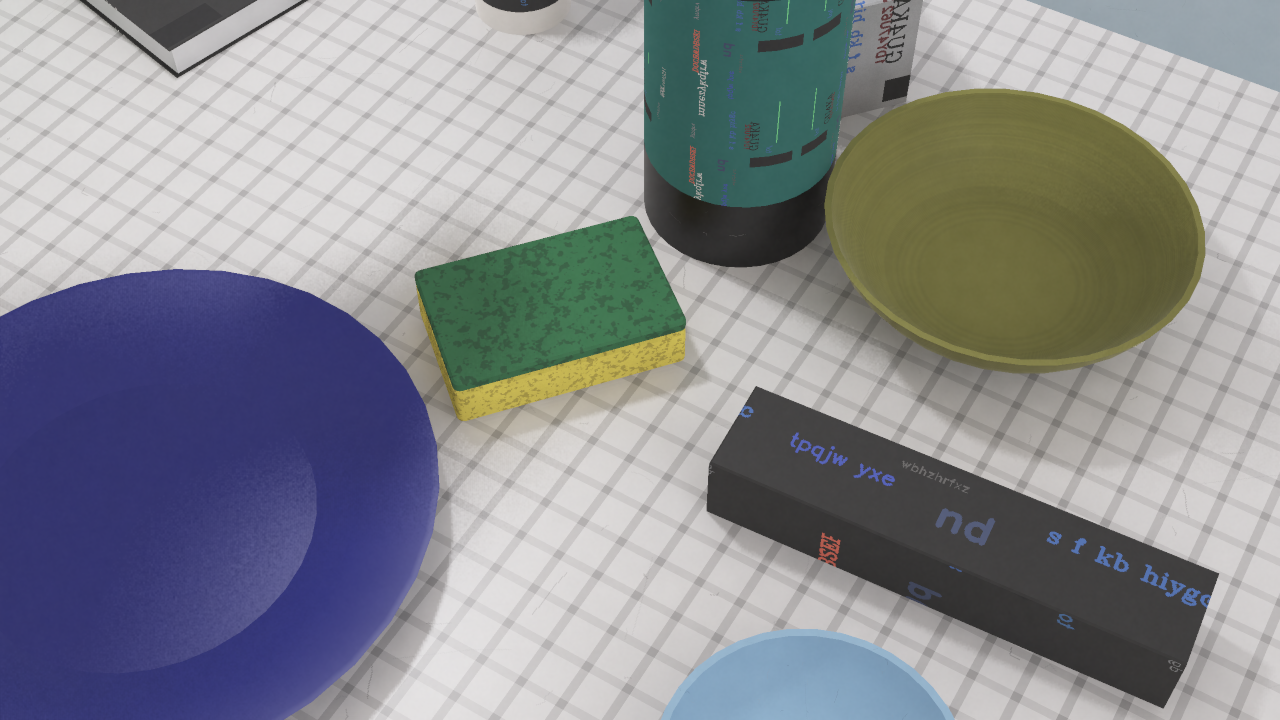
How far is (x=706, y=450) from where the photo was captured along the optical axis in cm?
70.9

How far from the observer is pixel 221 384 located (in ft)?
2.379

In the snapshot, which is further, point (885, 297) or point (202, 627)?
point (885, 297)

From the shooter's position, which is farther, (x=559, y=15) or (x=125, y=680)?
(x=559, y=15)

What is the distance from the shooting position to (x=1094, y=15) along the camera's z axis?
107.6cm

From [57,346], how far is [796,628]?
0.338 metres

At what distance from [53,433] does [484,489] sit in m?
0.184

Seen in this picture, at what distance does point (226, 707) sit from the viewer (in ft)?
2.033

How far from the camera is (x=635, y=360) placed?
2.377ft

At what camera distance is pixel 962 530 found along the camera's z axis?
64.3 centimetres

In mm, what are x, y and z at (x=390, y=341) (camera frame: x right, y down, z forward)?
(-110, -8, 746)

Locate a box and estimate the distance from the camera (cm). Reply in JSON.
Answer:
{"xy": [962, 545], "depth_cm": 63.8}

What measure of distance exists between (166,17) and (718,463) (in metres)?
0.393

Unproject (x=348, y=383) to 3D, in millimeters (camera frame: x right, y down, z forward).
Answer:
(-123, 10, 714)

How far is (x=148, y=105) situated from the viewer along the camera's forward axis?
0.839 metres

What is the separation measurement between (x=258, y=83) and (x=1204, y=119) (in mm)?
471

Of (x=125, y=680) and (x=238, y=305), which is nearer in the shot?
(x=125, y=680)

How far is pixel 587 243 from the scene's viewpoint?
74.4 centimetres
